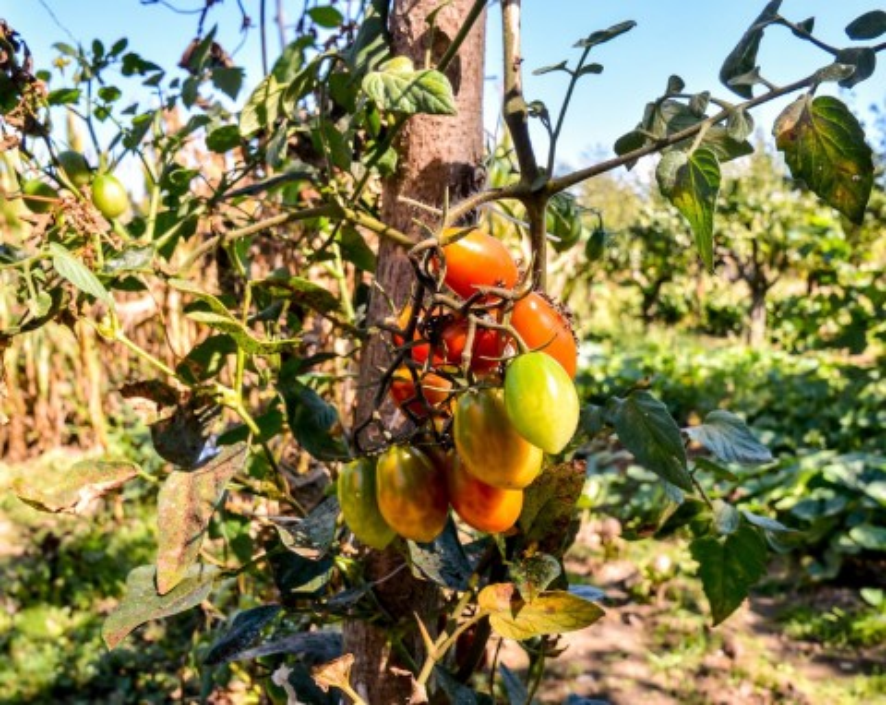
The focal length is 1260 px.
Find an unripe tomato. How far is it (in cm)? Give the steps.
Pixel: (493, 442)
Endpoints: (462, 395), (523, 486)
Size in pixels = sqrt((523 - 462)^2 + (486 - 395)^2) = 110 px
Real size ≈ 5.2 cm
Distance = focal length * real size / size in pixels = 1260 * 5.2 / 110 = 59.6 cm
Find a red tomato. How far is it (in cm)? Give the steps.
Pixel: (545, 331)
Endpoints: (521, 299), (576, 368)
Size in pixels = sqrt((576 - 521)^2 + (368 - 299)^2) = 88 px
Real size ≈ 4.4 cm
Distance = focal length * real size / size in pixels = 1260 * 4.4 / 88 = 63.0 cm
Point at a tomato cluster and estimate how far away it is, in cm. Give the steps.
Pixel: (469, 399)
Endpoints: (421, 539), (510, 255)
Size in pixels = sqrt((510 - 421)^2 + (539 - 255)^2) = 298 px
Real size ≈ 14.8 cm
Distance = focal length * real size / size in pixels = 1260 * 14.8 / 298 = 62.6 cm
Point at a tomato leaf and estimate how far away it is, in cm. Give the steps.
Pixel: (191, 513)
Endpoints: (157, 591), (229, 447)
Size in pixels = sqrt((229 - 157)^2 + (591 - 447)^2) = 161 px
Real size ≈ 8.8 cm
Distance = focal length * real size / size in pixels = 1260 * 8.8 / 161 = 68.9 cm
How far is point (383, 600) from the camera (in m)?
0.848
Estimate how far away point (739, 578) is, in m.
0.898
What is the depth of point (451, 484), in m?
0.653
